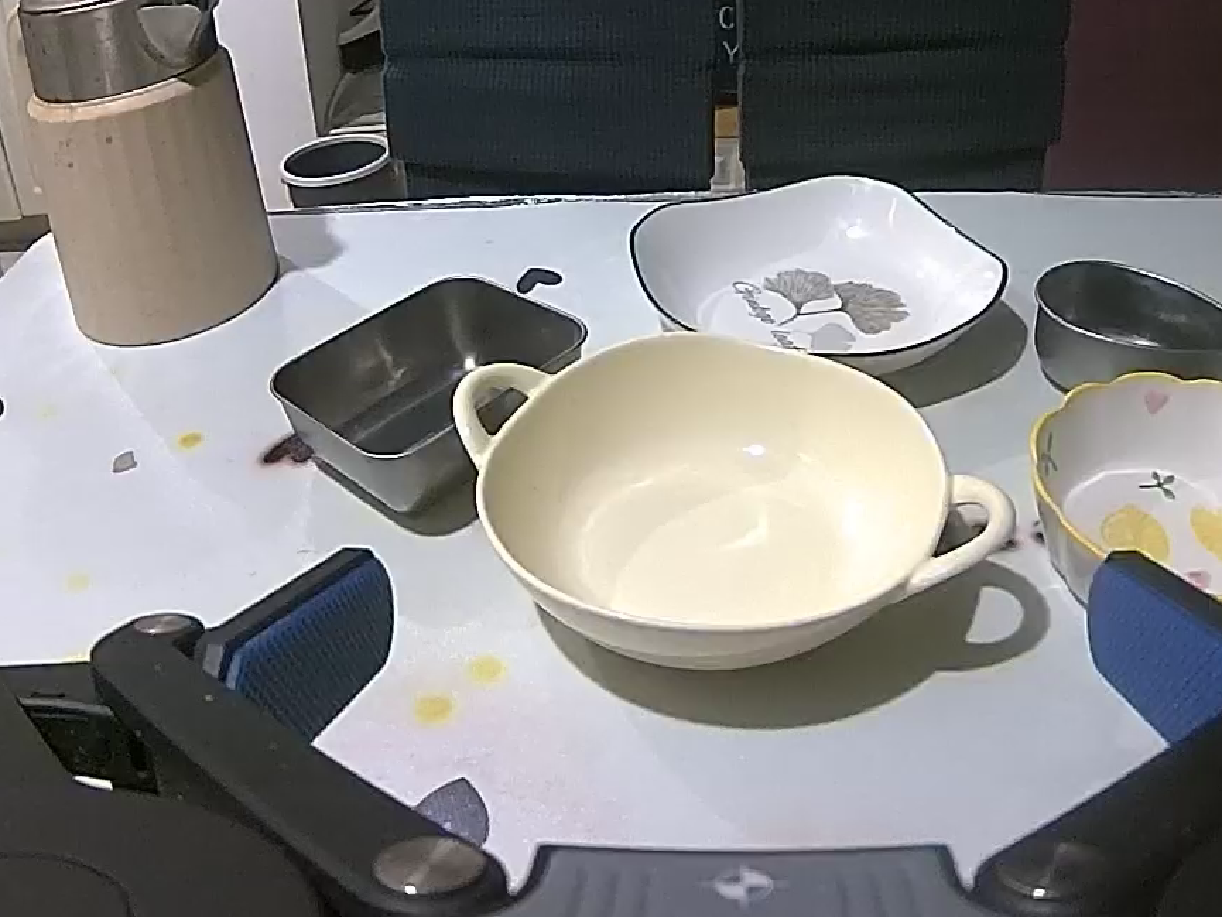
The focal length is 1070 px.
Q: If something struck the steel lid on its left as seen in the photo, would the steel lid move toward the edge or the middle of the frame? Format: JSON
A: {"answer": "the middle"}
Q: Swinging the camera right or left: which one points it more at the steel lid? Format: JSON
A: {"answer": "left"}
